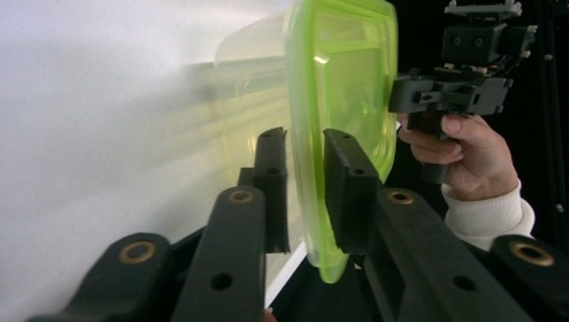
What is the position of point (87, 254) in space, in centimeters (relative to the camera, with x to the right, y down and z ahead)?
(-5.8, 2.7, 8.5)

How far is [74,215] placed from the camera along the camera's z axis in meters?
0.084

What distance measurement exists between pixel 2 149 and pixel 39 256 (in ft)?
0.096

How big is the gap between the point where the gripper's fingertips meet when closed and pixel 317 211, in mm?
25

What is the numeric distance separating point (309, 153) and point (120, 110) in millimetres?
68

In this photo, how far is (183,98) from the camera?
125 mm

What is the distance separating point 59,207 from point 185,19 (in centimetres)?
9.6

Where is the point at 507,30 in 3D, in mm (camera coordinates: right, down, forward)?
(175, -103, 227)

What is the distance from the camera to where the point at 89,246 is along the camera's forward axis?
86 mm

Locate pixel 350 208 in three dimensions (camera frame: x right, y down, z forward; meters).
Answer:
(0.019, 0.014, 0.084)

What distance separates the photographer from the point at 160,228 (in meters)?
0.106

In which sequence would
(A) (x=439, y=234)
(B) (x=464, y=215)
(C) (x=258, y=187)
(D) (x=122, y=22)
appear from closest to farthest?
1. (A) (x=439, y=234)
2. (C) (x=258, y=187)
3. (D) (x=122, y=22)
4. (B) (x=464, y=215)

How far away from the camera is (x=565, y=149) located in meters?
0.958

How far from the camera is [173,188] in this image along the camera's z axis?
0.114 meters

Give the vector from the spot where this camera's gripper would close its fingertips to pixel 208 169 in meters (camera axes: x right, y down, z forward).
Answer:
(-0.038, 0.008, 0.019)

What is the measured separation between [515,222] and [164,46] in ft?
1.174

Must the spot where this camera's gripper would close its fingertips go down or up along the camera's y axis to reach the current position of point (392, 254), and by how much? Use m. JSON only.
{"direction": "down", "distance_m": 0.024}

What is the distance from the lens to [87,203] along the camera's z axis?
0.287 ft

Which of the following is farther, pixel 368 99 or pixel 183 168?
pixel 368 99

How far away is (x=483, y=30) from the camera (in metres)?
0.230

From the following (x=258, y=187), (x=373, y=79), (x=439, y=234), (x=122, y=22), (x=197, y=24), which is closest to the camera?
(x=439, y=234)

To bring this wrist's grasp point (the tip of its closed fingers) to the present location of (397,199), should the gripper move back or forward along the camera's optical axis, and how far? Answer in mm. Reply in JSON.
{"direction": "back", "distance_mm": 32}

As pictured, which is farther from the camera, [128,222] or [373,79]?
[373,79]

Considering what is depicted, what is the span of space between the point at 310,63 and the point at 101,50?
7.1 cm

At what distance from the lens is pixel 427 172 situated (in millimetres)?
300

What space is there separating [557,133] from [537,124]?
2.40 inches

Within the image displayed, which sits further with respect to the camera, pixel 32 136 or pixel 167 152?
pixel 167 152
